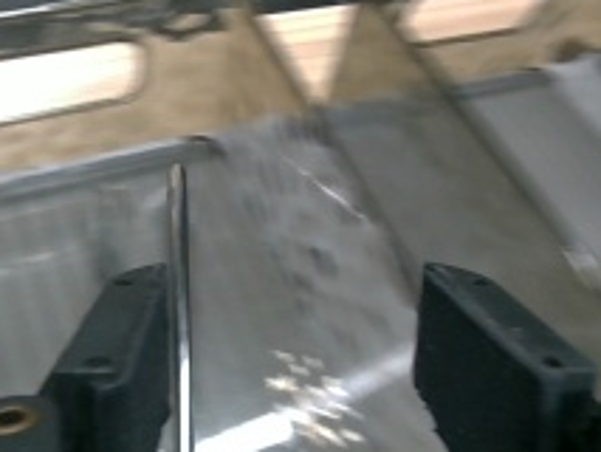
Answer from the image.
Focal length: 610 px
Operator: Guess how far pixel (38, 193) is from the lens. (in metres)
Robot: 0.239 metres
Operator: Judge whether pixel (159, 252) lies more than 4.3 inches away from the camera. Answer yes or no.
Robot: yes
